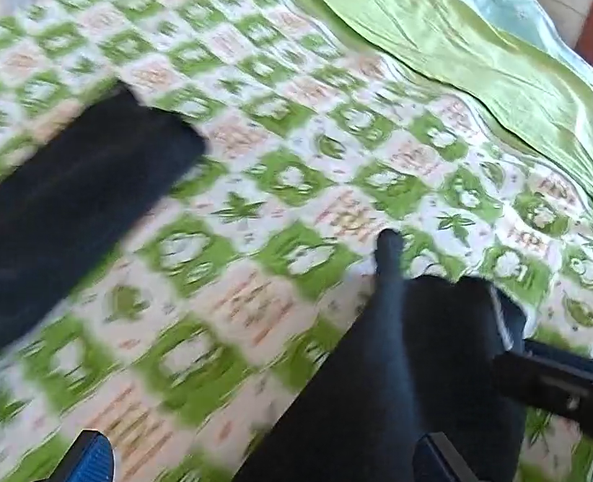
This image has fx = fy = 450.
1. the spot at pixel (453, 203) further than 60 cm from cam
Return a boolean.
False
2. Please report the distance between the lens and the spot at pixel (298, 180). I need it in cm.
27.1 cm
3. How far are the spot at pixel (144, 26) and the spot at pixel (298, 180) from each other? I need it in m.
0.221 m
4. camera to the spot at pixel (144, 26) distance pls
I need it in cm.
35.0 cm
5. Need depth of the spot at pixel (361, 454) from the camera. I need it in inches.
5.7 in
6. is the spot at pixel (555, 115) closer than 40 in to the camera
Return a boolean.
True
